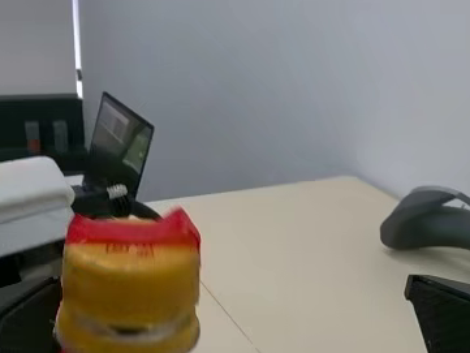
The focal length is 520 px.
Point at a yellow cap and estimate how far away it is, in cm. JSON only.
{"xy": [130, 270], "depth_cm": 9.0}
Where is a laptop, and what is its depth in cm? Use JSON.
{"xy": [121, 138], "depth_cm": 92.5}
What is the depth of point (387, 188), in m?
0.772
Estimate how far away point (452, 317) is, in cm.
8.7
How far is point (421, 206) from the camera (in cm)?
54.8
